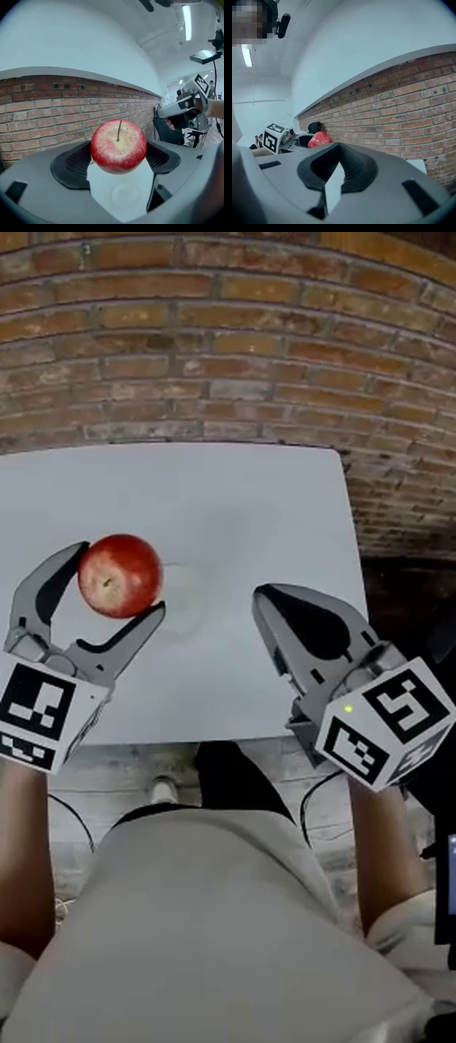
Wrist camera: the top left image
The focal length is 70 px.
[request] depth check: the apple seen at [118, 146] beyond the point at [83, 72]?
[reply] No.
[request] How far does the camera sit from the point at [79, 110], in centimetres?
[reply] Approx. 46.4 centimetres.
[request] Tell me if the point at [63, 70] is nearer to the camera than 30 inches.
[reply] Yes.
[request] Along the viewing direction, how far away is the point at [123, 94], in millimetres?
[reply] Approx. 792 millimetres.
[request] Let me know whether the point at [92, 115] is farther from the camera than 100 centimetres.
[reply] No.
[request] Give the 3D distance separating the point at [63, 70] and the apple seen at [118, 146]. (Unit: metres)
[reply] Approx. 0.468 metres.
